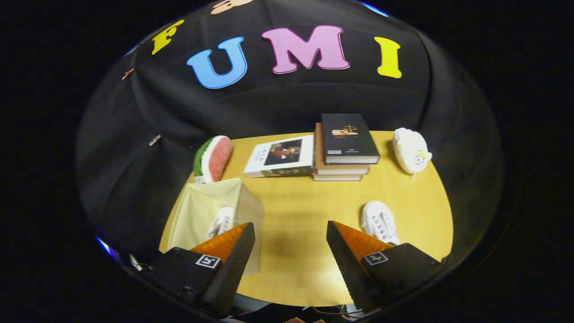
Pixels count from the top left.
The range from the camera to the white book seen at (x=280, y=157) is 53.3 cm.
In camera coordinates, the white plush toy seen at (x=410, y=150) has a depth of 38.6 cm.
The estimated depth of point (x=345, y=184) from the camera is 46.8 cm.
Measured from the camera, point (x=271, y=179) is 54.7 cm away.
